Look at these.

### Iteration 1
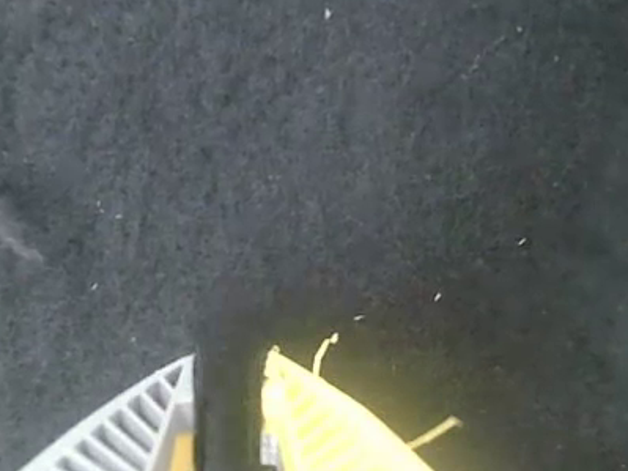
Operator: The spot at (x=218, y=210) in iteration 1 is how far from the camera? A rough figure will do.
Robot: 14 centimetres

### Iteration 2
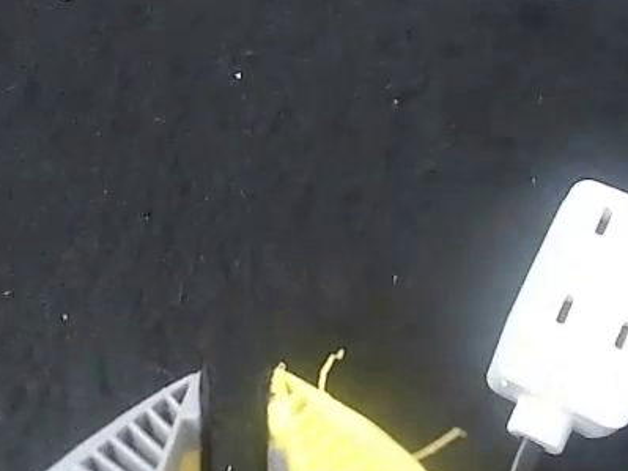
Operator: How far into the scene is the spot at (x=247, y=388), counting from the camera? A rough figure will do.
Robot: 17 centimetres
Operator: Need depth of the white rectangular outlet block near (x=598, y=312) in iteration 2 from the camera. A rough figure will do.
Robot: 15 centimetres
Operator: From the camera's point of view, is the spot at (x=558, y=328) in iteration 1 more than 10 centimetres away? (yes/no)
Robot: yes
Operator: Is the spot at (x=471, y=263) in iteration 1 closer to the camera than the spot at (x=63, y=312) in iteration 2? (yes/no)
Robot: yes
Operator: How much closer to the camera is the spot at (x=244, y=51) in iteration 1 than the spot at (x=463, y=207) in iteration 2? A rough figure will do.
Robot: 5 centimetres
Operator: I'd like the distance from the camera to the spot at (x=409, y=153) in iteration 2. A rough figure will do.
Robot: 20 centimetres
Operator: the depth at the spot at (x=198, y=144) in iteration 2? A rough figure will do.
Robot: 20 centimetres
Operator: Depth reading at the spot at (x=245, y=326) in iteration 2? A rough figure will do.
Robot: 18 centimetres
